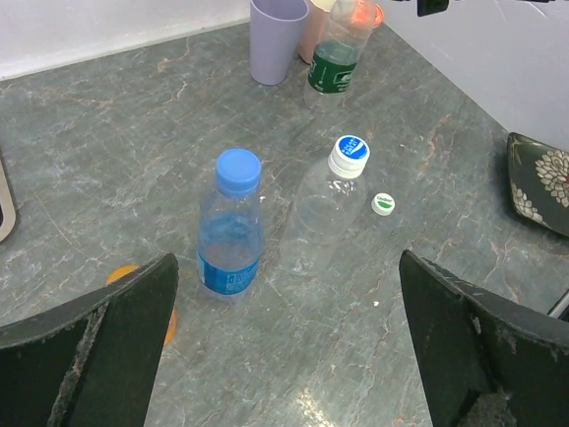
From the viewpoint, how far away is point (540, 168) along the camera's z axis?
65.8 centimetres

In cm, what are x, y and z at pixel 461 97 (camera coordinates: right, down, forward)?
(34.7, -22.8, 74.4)

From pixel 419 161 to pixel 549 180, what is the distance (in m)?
0.238

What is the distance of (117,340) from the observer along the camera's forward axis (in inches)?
3.86

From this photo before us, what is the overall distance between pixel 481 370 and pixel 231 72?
645 mm

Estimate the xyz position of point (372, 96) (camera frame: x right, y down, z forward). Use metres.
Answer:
(0.160, -0.212, 0.693)

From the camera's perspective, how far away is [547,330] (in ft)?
0.251

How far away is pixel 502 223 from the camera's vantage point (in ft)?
1.938

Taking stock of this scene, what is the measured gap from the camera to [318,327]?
449mm

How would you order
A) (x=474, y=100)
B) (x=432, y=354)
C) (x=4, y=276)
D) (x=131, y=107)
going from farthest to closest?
(x=474, y=100) > (x=131, y=107) > (x=4, y=276) > (x=432, y=354)

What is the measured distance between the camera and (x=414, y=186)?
1.954ft

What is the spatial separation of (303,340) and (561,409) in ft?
1.293

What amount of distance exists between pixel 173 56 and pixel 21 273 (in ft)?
1.354

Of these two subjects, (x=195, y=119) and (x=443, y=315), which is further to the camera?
(x=195, y=119)

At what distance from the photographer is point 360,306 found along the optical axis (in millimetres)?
474

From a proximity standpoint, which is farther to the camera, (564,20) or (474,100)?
(474,100)

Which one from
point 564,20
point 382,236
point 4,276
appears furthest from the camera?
point 564,20

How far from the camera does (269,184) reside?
0.546 metres

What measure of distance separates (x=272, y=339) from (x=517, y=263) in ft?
1.251

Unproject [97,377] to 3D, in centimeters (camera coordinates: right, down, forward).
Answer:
(-4.3, 3.7, 8.8)

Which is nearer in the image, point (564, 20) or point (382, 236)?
point (382, 236)

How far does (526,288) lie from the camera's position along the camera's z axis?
0.534 m

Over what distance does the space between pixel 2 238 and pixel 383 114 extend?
0.579 m
